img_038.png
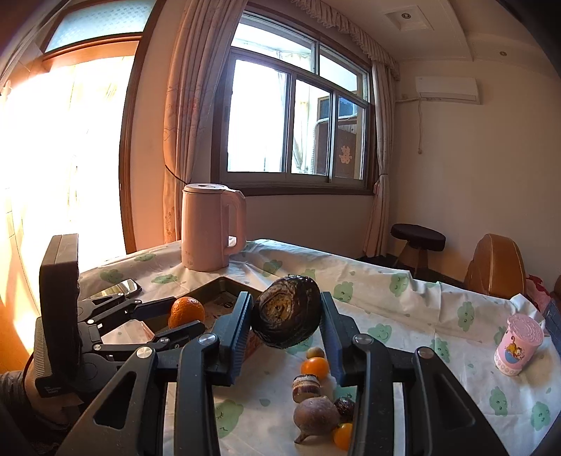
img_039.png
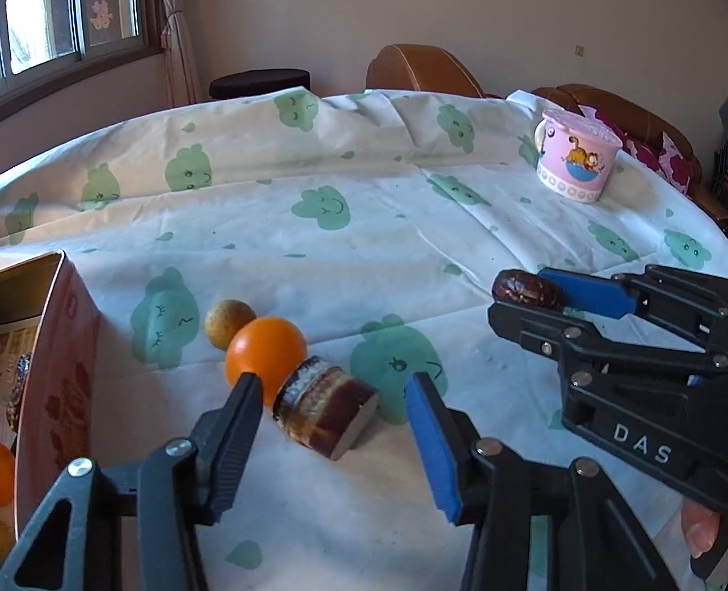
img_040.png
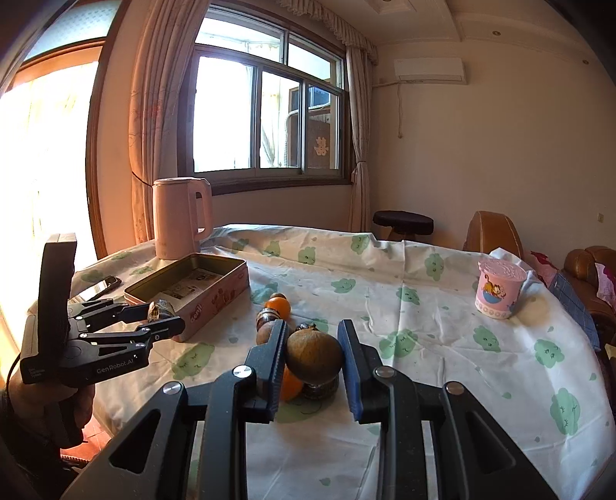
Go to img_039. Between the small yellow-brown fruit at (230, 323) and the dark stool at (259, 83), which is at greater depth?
Of the small yellow-brown fruit at (230, 323) and the dark stool at (259, 83), the more remote from the camera is the dark stool.
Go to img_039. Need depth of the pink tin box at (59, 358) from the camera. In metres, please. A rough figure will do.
The pink tin box at (59, 358) sits 0.1 m from the camera.
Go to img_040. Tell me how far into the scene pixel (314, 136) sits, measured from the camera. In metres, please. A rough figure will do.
Along the camera's viewing axis, pixel (314, 136) is 2.0 m out.
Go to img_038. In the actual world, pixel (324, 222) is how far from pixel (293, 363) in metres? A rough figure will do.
Taking depth into account, pixel (324, 222) and pixel (293, 363) are 1.7 m apart.
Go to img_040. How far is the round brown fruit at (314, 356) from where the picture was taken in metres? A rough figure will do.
The distance between the camera and the round brown fruit at (314, 356) comes out to 0.1 m.
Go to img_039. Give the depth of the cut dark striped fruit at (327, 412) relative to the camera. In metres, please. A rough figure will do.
The camera sees the cut dark striped fruit at (327, 412) at a depth of 0.1 m.
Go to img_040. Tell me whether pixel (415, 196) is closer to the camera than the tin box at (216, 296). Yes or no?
No.
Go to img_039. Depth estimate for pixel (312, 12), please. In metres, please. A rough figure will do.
The distance between the lens and pixel (312, 12) is 1.7 m.
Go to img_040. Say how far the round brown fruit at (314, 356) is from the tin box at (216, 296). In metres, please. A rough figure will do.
The real-world distance between the round brown fruit at (314, 356) and the tin box at (216, 296) is approximately 0.3 m.
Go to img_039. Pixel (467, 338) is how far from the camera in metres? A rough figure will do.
The z-distance from the camera to pixel (467, 338) is 0.2 m.
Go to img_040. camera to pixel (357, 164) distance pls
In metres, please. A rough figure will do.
Measured from the camera, pixel (357, 164) is 2.3 m away.
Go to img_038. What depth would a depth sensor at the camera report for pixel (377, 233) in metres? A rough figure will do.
Measured from the camera, pixel (377, 233) is 2.3 m away.
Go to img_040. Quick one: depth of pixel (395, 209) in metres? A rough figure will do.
The estimated depth of pixel (395, 209) from the camera is 2.5 m.
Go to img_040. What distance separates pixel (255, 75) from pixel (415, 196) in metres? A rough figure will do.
distance from pixel (255, 75) to pixel (415, 196) is roughly 2.0 m
